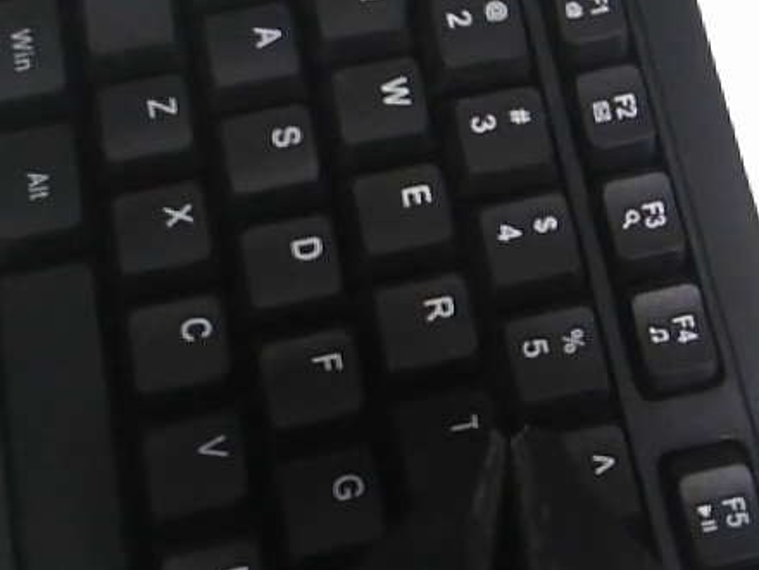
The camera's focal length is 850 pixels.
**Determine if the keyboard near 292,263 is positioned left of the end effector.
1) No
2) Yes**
2)

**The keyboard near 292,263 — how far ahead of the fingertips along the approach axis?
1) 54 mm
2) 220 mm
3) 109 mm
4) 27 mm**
4)

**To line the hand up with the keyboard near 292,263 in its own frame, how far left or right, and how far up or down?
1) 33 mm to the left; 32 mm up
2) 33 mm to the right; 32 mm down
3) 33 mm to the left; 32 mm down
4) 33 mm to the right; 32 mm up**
1)

